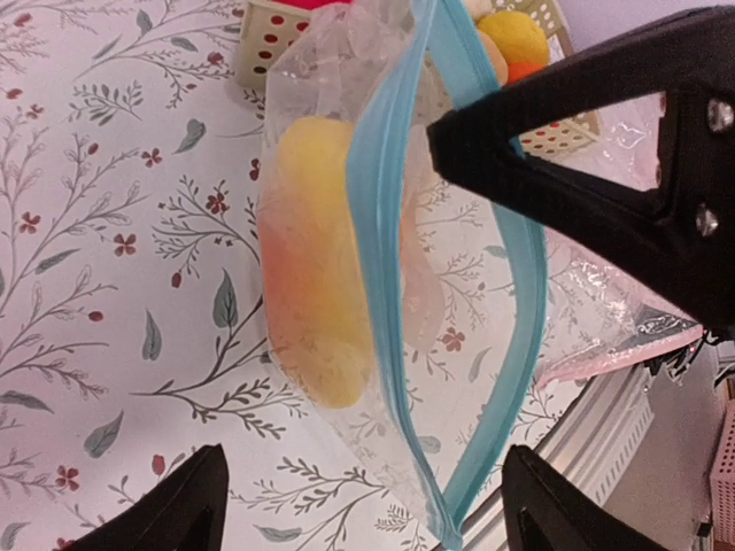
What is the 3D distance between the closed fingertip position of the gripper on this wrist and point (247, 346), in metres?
0.129

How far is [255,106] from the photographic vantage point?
0.236 m

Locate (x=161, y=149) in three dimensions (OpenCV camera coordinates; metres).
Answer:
(-0.120, -0.072, 0.205)

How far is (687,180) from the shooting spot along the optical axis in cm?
6.3

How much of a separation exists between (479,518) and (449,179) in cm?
26.2

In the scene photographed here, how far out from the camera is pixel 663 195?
0.074 meters

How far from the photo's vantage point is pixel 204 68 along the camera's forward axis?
226mm

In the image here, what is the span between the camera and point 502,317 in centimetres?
28.6

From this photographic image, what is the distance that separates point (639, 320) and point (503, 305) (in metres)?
0.190

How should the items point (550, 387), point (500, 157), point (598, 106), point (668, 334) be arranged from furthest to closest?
point (668, 334) > point (550, 387) > point (500, 157) > point (598, 106)

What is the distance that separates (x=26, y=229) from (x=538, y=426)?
381 mm

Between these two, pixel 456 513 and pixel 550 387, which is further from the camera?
pixel 550 387

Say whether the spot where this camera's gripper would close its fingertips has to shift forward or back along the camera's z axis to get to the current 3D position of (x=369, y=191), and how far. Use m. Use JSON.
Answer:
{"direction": "back", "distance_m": 0.024}

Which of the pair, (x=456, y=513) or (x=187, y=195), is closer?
(x=456, y=513)

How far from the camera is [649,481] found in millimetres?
346

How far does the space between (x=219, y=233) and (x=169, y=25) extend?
0.544 ft

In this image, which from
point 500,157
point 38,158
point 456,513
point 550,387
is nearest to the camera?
point 500,157

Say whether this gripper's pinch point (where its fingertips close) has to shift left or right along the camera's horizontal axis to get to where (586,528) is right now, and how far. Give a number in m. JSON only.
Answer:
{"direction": "right", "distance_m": 0.041}

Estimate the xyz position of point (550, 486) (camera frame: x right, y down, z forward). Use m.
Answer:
(0.040, 0.047, 0.069)

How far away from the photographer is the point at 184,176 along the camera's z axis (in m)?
0.208

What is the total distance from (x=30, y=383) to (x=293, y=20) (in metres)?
0.237

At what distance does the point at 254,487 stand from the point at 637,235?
0.690 ft

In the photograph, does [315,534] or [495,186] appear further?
[315,534]

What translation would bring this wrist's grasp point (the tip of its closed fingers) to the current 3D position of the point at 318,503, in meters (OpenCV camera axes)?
(-0.027, 0.084, 0.106)

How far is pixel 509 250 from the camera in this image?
10.2cm

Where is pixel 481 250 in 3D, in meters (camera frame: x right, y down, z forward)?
(0.090, -0.015, 0.290)

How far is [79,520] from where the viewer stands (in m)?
0.141
